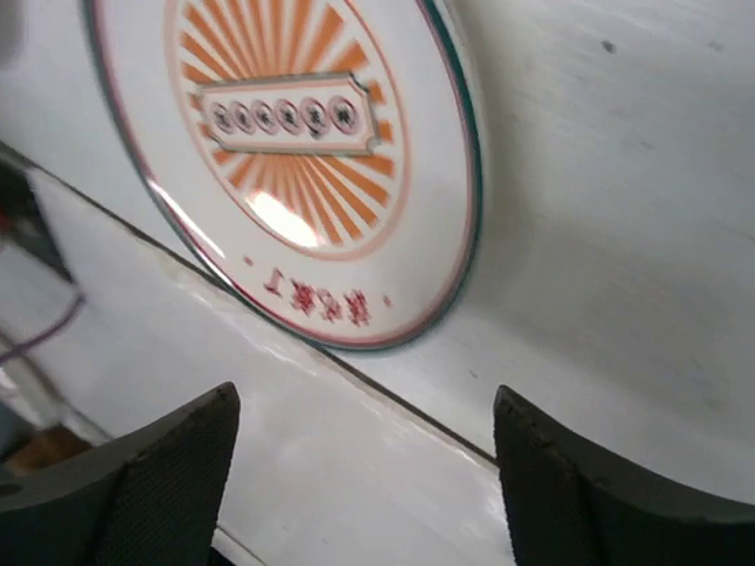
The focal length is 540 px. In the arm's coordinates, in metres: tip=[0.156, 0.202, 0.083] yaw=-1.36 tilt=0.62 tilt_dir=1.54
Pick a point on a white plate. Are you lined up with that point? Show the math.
White plate: at (300, 133)
Going straight down, the gripper lands at: (488, 268)
Offset right in the image ≈ -0.081 m
Offset up in the image ≈ 0.033 m
Image right, in the arm's axes = (cos(yaw), sin(yaw)) = (cos(-1.36), sin(-1.36)) = (0.209, -0.978)
Image up, in the arm's axes = (-sin(yaw), cos(yaw)) = (0.978, 0.209)
Move = offset right × image right + offset up × image up = -0.081 × (0.209, -0.978) + 0.033 × (0.978, 0.209) = (0.015, 0.086) m
New position = tip + move = (0.156, 0.202) + (0.015, 0.086) = (0.171, 0.288) m
Length of the move = √(0.015² + 0.086²) = 0.087 m
Lined up (within 0.02 m)? 0.087 ≥ 0.02, so no
